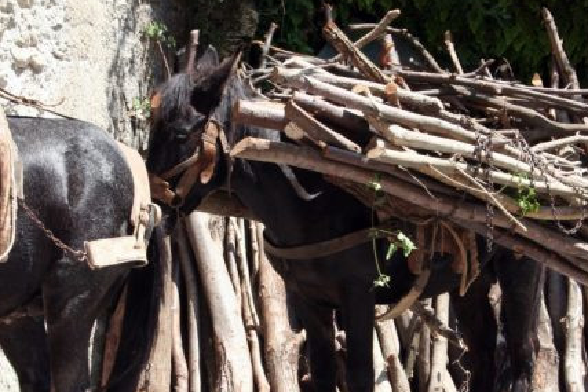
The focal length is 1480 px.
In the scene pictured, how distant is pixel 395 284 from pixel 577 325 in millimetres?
2453

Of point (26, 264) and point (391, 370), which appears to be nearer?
point (26, 264)

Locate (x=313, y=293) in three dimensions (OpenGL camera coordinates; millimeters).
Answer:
(94, -479, -7248)

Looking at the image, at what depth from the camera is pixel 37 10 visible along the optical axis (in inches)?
314

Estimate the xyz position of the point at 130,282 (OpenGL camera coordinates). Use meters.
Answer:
(-0.73, -0.38, -6.58)

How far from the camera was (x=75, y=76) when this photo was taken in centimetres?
847

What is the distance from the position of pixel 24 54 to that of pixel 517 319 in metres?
2.93

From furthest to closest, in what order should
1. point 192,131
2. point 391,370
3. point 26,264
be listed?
point 391,370 > point 192,131 > point 26,264

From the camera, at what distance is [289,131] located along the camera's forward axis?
6.76m

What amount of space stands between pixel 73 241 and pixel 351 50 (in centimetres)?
194

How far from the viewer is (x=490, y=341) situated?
8008 millimetres

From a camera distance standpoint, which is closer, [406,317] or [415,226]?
[415,226]

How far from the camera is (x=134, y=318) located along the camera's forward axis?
6.53 meters

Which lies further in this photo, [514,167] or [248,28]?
[248,28]

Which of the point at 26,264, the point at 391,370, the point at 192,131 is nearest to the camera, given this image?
the point at 26,264

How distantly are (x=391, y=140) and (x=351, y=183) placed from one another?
375 millimetres

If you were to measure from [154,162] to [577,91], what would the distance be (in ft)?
7.28

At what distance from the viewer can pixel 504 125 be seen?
742cm

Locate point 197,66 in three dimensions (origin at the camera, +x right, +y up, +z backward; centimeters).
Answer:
(-45, 60, -697)

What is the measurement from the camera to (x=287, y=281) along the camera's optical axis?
7.31m

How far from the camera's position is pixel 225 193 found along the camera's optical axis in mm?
7400

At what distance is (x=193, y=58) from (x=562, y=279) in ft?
11.3

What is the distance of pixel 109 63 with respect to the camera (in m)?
8.98
